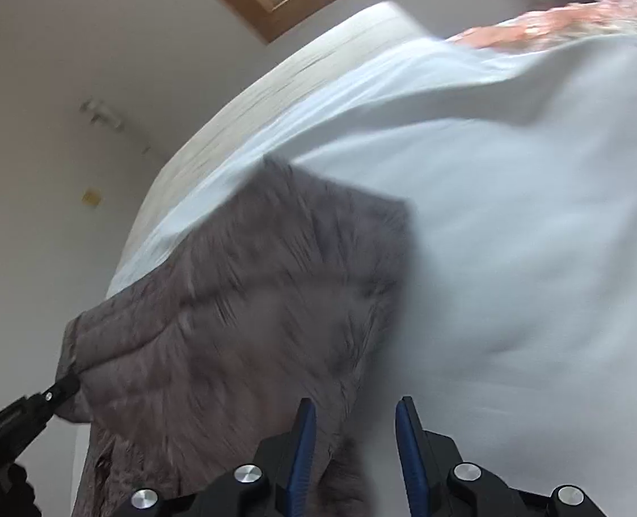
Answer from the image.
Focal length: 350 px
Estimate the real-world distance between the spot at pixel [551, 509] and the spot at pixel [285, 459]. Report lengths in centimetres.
approx. 6.8 cm

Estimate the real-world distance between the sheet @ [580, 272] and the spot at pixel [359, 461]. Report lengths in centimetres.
approx. 17.1 cm

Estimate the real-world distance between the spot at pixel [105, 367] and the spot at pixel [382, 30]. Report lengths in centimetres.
approx. 71.1 cm

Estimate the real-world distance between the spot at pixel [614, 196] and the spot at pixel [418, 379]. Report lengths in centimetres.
approx. 17.7 cm

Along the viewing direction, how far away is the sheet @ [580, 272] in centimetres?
approx. 15.8 cm

